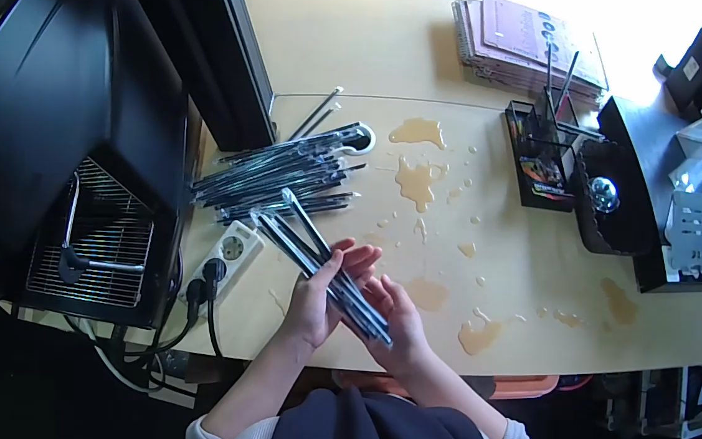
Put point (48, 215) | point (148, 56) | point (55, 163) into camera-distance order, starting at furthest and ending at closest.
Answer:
point (48, 215), point (148, 56), point (55, 163)

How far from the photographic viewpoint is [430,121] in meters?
0.685

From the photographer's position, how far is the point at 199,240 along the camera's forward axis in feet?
1.900

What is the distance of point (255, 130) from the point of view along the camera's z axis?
59.4cm

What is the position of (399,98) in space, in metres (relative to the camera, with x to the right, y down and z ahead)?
(0.097, -0.228, 0.695)

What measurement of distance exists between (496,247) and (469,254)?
0.171ft

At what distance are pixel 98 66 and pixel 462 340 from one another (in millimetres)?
578

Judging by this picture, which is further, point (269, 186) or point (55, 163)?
point (269, 186)

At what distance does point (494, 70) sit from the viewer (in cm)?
70.4

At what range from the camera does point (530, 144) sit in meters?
0.659

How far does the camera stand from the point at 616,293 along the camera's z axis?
0.564 meters

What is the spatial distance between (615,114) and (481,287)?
19.00 inches

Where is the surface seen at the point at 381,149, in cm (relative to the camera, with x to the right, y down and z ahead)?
(5.4, -11.9, 65.0)

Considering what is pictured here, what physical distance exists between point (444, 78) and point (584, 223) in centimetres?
38.2

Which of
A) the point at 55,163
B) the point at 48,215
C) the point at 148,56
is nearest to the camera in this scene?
the point at 55,163

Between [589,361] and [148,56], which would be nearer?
[148,56]

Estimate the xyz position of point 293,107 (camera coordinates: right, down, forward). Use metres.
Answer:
(-0.102, -0.210, 0.690)

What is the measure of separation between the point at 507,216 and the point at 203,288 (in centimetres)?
49.9

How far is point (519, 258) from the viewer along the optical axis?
1.927 ft

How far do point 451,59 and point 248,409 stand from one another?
29.27 inches

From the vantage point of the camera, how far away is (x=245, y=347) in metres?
0.520

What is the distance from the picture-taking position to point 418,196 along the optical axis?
621mm
